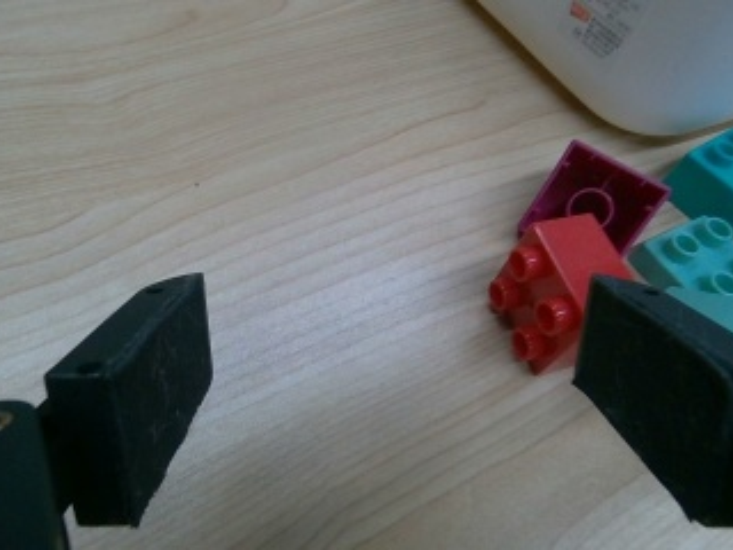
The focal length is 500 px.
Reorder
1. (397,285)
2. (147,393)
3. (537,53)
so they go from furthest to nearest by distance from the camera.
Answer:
(537,53) → (397,285) → (147,393)

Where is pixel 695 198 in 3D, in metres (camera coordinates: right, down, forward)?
(0.118, -0.028, 0.183)

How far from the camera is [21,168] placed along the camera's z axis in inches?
6.16

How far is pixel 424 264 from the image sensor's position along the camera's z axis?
15.9cm

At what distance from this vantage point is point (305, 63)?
205 mm

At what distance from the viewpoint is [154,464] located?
7.2 centimetres

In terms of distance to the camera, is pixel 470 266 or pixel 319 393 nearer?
pixel 319 393

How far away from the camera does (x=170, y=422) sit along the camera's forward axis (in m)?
0.077

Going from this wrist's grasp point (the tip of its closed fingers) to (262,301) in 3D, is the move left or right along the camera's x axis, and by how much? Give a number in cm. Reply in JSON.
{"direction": "left", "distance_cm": 3.5}

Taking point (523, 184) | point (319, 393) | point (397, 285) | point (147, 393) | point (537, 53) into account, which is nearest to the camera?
point (147, 393)

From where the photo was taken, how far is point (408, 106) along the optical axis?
0.654 feet

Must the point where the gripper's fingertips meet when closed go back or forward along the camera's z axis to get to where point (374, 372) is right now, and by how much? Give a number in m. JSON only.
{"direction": "forward", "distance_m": 0.023}

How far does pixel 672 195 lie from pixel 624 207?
0.049m

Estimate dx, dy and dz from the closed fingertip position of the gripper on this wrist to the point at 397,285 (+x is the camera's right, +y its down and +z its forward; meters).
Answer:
(0.004, -0.005, 0.040)

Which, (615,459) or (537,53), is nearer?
(615,459)

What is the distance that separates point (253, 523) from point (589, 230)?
4.38 inches

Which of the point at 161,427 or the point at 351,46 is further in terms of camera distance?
the point at 351,46

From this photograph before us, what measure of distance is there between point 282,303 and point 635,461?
10.5cm

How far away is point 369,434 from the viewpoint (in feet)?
0.421

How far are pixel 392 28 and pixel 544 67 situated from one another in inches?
2.78

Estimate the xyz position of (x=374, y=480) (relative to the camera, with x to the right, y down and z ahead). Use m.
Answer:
(0.002, 0.051, 0.122)

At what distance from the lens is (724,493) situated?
0.214 feet

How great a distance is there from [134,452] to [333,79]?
172mm

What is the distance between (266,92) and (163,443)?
0.152 m

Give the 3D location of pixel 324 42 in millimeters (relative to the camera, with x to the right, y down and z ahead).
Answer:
(-19, -101, 214)

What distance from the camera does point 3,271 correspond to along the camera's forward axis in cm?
13.7

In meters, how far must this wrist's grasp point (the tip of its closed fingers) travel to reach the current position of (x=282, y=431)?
0.043
